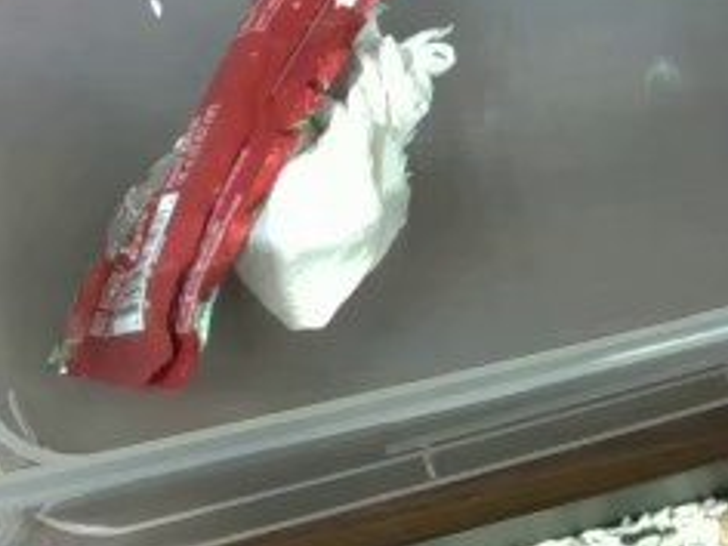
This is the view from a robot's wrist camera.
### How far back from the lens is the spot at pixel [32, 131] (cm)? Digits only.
26.9

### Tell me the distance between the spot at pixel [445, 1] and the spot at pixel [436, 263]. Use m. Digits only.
0.078

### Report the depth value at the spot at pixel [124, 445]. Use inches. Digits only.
9.6

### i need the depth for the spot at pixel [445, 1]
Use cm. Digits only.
28.5

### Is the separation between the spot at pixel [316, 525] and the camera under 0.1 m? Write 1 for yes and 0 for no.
0

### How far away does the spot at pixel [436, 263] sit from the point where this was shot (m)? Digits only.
0.262

